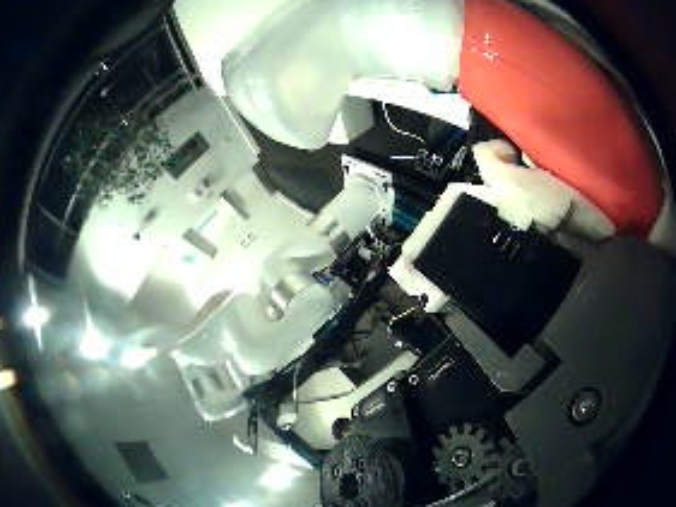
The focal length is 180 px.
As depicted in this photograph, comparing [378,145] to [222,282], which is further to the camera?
[222,282]

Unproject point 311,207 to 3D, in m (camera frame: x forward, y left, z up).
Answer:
(2.905, 0.430, 0.739)

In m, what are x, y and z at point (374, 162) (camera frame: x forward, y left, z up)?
(0.339, -0.070, 0.184)

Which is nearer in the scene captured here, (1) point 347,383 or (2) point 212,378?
(2) point 212,378

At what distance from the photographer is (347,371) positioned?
3.36m

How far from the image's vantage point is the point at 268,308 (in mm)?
307

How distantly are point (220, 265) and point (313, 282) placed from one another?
3.60 metres

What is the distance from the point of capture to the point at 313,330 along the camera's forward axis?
0.948 ft

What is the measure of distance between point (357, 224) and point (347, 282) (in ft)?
0.82

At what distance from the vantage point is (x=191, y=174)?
202.6 cm

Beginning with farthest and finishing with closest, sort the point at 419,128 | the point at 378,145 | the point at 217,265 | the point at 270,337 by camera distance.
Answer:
the point at 217,265, the point at 378,145, the point at 419,128, the point at 270,337

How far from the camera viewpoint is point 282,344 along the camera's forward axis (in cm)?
26.0

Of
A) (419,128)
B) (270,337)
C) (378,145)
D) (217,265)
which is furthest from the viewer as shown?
(217,265)

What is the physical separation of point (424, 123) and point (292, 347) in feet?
3.28

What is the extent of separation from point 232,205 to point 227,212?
0.16m

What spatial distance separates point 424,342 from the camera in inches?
31.78

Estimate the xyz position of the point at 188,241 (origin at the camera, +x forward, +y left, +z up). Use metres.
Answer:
(2.522, 2.474, 0.216)

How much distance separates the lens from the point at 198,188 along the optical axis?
7.290ft

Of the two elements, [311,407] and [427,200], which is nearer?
[427,200]

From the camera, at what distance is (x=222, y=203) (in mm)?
2690

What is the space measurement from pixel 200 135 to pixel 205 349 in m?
2.87

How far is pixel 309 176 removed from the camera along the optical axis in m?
2.12

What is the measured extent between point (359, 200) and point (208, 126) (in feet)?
9.29
